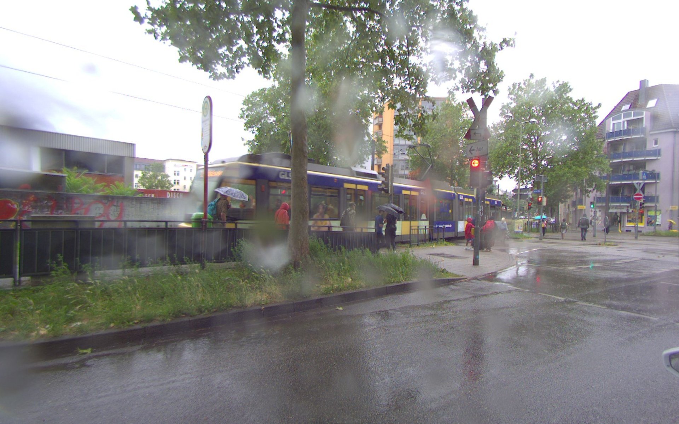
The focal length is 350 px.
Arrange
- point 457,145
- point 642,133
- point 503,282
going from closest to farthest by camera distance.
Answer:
point 503,282
point 457,145
point 642,133

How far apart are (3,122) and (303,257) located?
63.1 ft

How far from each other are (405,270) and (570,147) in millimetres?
37938

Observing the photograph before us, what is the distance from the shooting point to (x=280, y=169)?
1170cm

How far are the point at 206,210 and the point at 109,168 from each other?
65.2ft

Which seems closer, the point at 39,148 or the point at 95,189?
the point at 95,189

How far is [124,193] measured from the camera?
1595 cm

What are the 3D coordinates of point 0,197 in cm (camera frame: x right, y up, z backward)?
(-1212, 59, -1235)

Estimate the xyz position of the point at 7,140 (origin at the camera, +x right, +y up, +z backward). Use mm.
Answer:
(-16362, 3480, -17051)

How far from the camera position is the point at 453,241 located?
18822 millimetres

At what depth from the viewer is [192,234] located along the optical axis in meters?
7.23

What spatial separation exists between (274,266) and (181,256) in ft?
6.42

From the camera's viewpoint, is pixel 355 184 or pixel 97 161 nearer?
pixel 355 184

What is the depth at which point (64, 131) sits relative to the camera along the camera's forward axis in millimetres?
18573

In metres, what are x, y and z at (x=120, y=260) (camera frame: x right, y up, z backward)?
(-3.91, -0.78, -6.15)

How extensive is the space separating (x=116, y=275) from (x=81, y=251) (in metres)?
1.05

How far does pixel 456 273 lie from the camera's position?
27.7 feet

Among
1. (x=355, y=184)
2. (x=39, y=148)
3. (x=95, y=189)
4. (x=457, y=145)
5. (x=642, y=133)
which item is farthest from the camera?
(x=642, y=133)

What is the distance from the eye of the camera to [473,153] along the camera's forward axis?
10.6 metres

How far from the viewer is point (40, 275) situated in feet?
18.4

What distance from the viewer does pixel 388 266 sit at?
8131 mm

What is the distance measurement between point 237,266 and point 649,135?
5499cm

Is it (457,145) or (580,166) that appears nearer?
(457,145)
